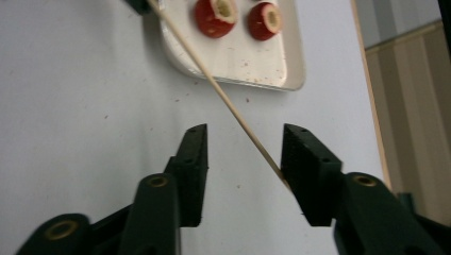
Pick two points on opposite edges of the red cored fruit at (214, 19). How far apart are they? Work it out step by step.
Actual size ~ 2.9 cm
Edges: (196, 19), (236, 19)
Size in pixels = 236 - 196 = 40 px
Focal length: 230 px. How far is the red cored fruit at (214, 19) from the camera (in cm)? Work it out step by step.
Distance from the camera = focal length * actual size / size in pixels = 230 * 2.9 / 40 = 16.7 cm
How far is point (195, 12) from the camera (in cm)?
16.2
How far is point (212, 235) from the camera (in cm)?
15.2
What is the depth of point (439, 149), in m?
1.044
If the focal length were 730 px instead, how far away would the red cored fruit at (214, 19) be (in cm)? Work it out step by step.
Distance from the camera = focal length * actual size / size in pixels = 730 * 2.9 / 40 = 52.9 cm
